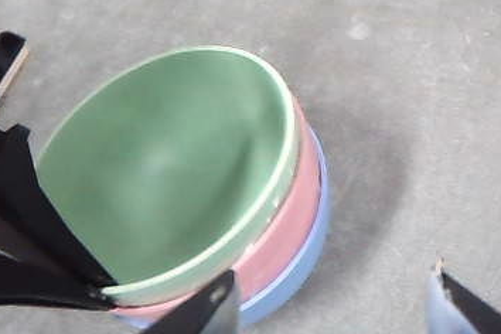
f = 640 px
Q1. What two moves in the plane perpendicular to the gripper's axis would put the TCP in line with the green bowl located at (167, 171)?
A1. Left: 97 millimeters, down: 68 millimeters.

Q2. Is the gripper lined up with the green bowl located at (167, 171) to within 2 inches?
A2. no

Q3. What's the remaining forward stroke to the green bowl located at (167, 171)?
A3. Approximately 230 millimeters.

